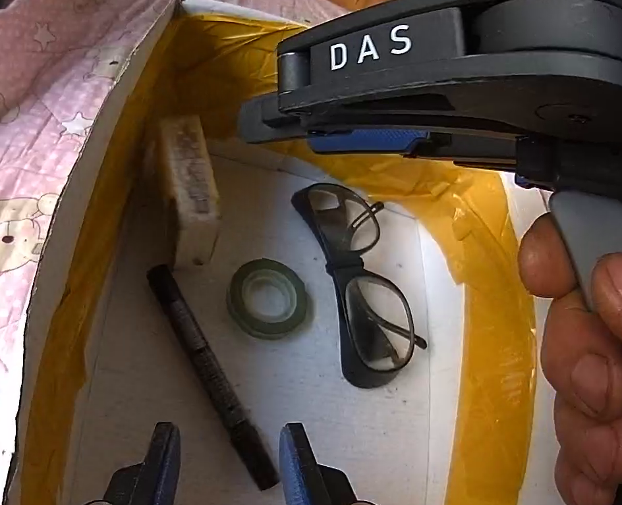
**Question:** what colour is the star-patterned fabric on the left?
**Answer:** pink

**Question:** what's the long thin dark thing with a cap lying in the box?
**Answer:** a marker pen

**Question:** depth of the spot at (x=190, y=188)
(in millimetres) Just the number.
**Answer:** 188

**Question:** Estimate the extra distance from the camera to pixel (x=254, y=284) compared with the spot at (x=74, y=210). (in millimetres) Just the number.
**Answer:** 122

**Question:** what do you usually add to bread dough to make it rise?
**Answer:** yeast

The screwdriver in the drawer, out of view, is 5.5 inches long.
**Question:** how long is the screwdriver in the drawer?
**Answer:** The screwdriver in the drawer is 5.5 inches long.

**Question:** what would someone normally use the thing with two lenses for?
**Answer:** seeing more clearly

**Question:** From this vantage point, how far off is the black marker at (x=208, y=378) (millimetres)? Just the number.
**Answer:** 198

